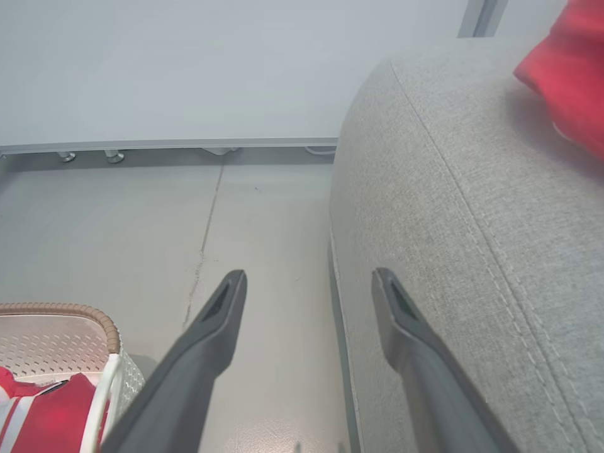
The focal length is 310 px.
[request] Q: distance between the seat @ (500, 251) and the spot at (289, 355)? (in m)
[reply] approximately 0.342m
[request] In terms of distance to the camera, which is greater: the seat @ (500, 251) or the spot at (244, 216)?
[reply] the spot at (244, 216)
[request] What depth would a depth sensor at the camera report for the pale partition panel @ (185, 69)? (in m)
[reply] approximately 0.542m
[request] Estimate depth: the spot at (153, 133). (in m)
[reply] approximately 0.633m
